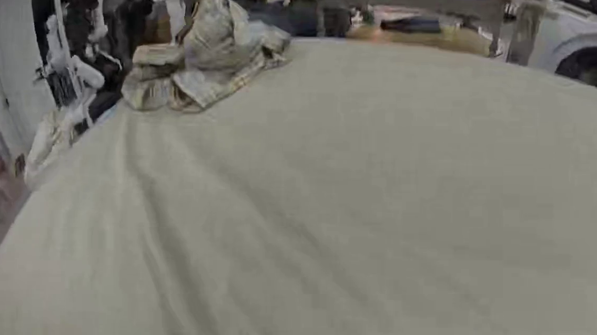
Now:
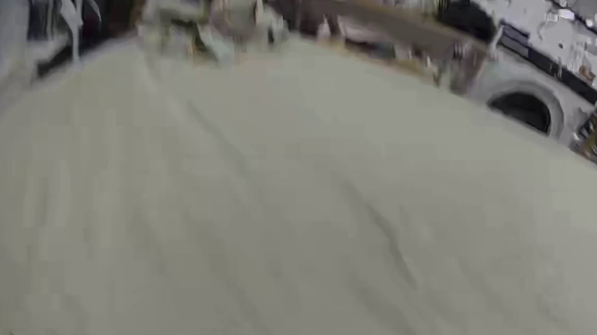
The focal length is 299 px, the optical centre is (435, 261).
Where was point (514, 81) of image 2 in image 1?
[582, 36]
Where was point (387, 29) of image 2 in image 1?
[422, 5]
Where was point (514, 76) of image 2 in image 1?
[580, 31]
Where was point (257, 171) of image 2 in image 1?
[222, 308]
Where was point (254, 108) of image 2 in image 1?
[229, 179]
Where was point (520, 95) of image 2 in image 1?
[592, 51]
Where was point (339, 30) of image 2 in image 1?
[372, 16]
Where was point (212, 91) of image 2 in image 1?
[185, 163]
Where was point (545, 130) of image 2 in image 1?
out of view
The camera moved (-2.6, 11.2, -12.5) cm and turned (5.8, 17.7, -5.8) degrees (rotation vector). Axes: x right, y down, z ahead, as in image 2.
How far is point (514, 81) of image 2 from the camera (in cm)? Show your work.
Same point in image 1: (582, 36)
Lens distortion: too large to triangulate
Depth ≈ 110.4 cm
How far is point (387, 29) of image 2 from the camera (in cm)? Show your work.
Same point in image 1: (422, 5)
Lens distortion: too large to triangulate
Depth ≈ 101.5 cm
